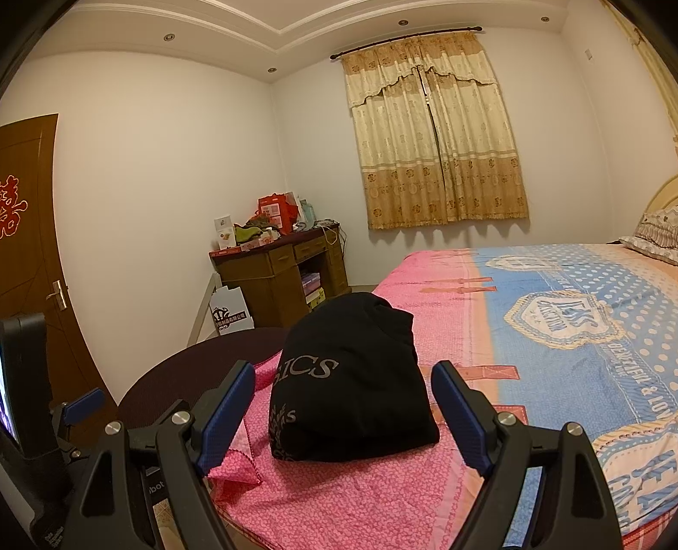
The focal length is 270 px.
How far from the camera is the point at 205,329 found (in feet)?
5.778

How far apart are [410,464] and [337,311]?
28.8 centimetres

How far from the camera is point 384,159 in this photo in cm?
222.5

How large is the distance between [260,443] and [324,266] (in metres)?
2.079

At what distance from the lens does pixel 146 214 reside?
4.555ft

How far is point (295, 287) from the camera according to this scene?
1.909 meters

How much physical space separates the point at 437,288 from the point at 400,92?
2045 millimetres

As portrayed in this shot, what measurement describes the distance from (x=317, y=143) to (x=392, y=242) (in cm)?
126.5

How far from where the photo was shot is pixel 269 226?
205.2cm

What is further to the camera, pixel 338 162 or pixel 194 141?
pixel 338 162

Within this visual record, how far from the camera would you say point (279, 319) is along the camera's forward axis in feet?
5.856

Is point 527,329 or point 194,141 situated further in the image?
point 194,141

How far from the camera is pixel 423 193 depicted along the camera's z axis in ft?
7.069

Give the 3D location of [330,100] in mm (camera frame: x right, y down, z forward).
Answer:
(-93, -1785, 2299)

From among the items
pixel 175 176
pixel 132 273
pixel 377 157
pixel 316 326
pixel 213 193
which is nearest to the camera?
pixel 316 326

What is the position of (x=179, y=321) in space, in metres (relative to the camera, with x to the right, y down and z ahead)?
(-1.092, 0.301, 1.576)

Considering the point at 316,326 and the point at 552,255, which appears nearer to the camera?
the point at 316,326

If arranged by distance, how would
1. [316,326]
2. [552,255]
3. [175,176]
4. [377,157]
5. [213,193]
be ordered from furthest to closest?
1. [377,157]
2. [213,193]
3. [175,176]
4. [552,255]
5. [316,326]

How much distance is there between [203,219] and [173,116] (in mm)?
913

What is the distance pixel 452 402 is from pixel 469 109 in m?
2.496

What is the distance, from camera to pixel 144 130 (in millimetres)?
1296

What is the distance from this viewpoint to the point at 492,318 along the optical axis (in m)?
0.605

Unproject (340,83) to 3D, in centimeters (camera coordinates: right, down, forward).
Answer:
(0.5, -195.2, 220.2)
